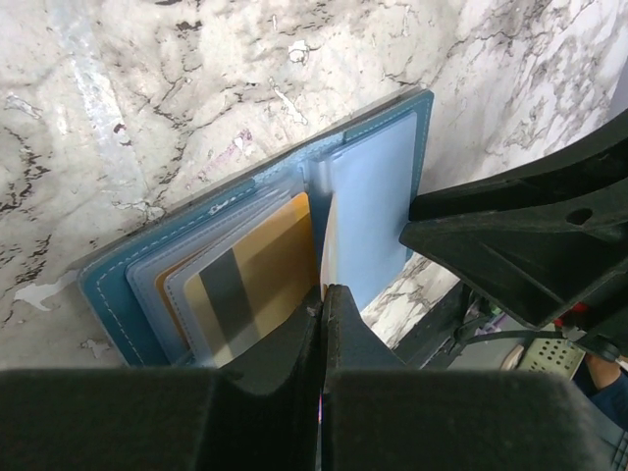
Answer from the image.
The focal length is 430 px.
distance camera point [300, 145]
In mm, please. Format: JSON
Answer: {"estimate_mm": 154}
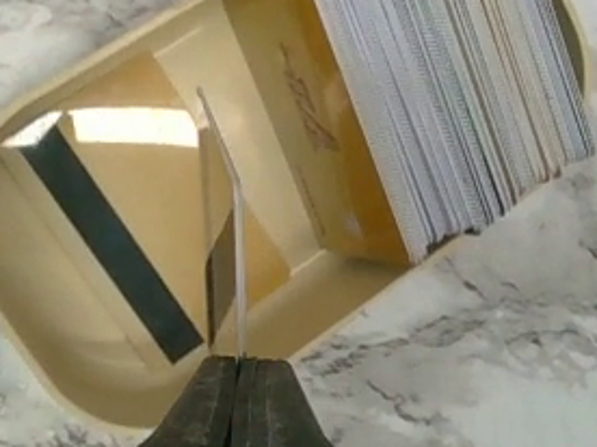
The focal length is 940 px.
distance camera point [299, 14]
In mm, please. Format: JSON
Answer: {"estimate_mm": 250}
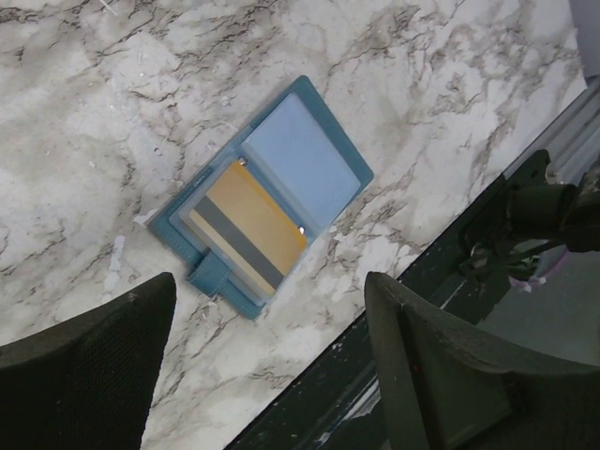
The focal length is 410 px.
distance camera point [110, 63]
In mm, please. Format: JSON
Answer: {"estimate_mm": 241}
